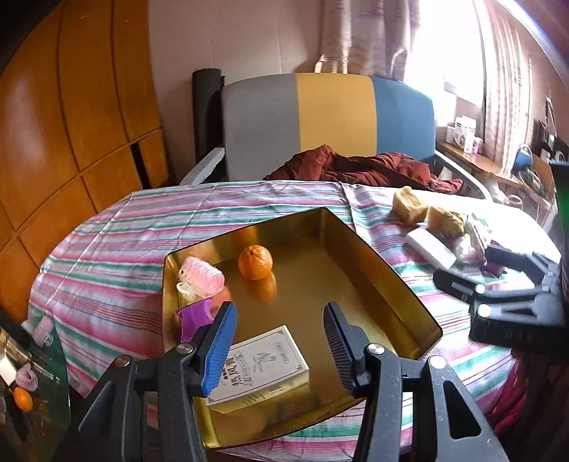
Taking 40 cm as the threshold, is the point at (325,265) beyond it from the camera?
Nope
Between the point at (122,162) and the point at (192,137), which is nearer the lens?
The point at (122,162)
I need to know which is nearer the camera, the point at (195,369) or the point at (340,261).
The point at (195,369)
What's the depth to the point at (407,262)?
31.9 cm
i need the depth for the point at (361,220)
43.4 cm
